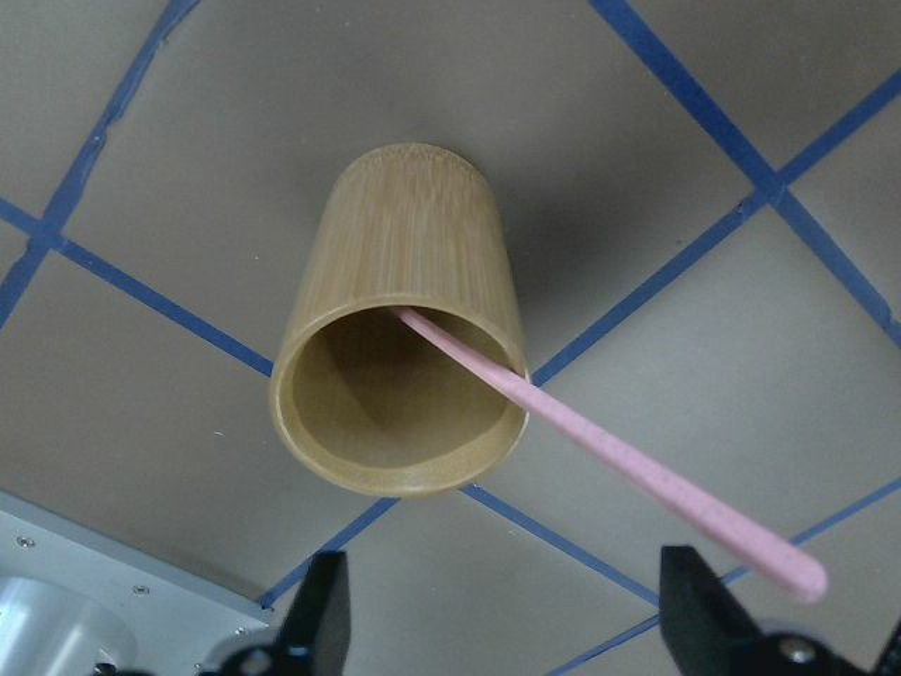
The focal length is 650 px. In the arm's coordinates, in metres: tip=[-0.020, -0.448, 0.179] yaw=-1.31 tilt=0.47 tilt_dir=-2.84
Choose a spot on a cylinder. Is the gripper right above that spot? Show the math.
Cylinder: pixel (373, 409)
Going straight down, the gripper lands at: (468, 259)
Offset right in the image ≈ -0.041 m
Offset up in the image ≈ -0.021 m
Image right, in the arm's axes = (cos(yaw), sin(yaw)) = (cos(-1.31), sin(-1.31)) = (0.258, -0.966)
Image up, in the arm's axes = (-sin(yaw), cos(yaw)) = (0.966, 0.258)
Move = offset right × image right + offset up × image up = -0.041 × (0.258, -0.966) + (-0.021) × (0.966, 0.258) = (-0.031, 0.034) m
Goal = tip + move = (-0.020, -0.448) + (-0.031, 0.034) = (-0.051, -0.414) m
Distance to move = √((-0.031)² + 0.034²) = 0.046 m
Lined up (within 0.02 m)? 0.046 ≥ 0.02, so no
